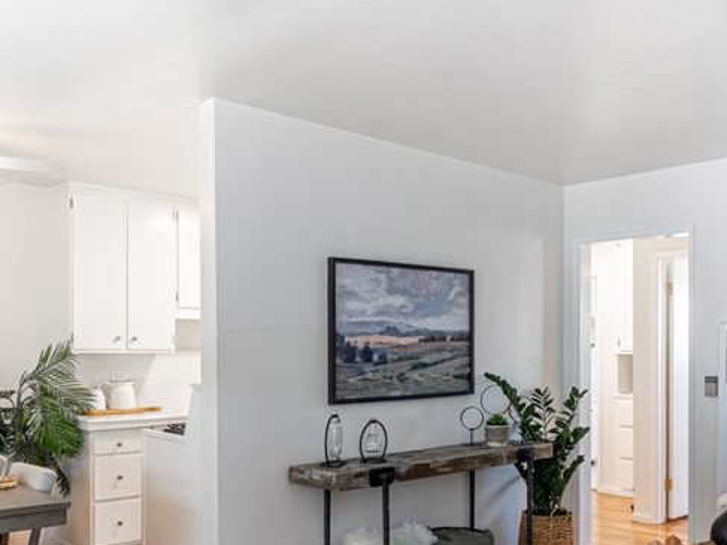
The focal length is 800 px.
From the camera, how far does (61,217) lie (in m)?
5.84

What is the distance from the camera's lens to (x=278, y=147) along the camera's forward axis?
403 centimetres

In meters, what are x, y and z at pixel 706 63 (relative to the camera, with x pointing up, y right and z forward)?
(0.82, 1.36, 3.13)

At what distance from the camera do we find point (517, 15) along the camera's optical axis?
2.76 m

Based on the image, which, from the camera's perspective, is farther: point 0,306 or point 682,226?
point 0,306

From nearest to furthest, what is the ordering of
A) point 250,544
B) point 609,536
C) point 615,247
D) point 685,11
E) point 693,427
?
point 685,11 → point 250,544 → point 693,427 → point 609,536 → point 615,247

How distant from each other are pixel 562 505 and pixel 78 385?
336 cm

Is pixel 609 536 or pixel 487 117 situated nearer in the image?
pixel 487 117

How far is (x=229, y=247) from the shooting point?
380cm

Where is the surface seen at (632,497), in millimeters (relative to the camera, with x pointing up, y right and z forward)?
(-1960, 2340, 6600)

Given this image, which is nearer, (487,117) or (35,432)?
(487,117)

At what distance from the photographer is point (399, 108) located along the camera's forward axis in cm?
386

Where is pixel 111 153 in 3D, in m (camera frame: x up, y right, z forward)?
(0.66, -1.42, 4.94)

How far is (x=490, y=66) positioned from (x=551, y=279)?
2.40 meters

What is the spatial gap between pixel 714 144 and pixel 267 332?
8.52 feet

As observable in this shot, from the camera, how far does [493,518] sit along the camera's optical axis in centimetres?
487

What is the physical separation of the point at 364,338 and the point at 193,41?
5.69 ft

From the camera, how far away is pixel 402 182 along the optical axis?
4.56 m

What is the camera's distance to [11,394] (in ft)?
18.2

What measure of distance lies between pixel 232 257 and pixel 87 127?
1.19m

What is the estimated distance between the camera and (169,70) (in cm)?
348

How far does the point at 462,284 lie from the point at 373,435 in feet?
3.75

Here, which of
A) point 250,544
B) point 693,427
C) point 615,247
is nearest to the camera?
point 250,544
